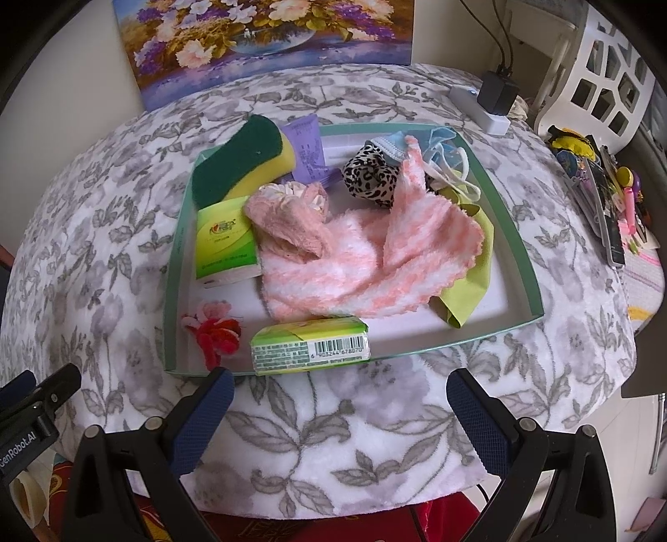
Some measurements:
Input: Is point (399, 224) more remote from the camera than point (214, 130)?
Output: no
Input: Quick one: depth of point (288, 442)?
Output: 15.7 cm
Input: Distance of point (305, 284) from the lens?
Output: 17.1 cm
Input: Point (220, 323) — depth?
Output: 16.7 cm
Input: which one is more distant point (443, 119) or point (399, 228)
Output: point (443, 119)
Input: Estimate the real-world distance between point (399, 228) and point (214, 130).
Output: 31.8 cm
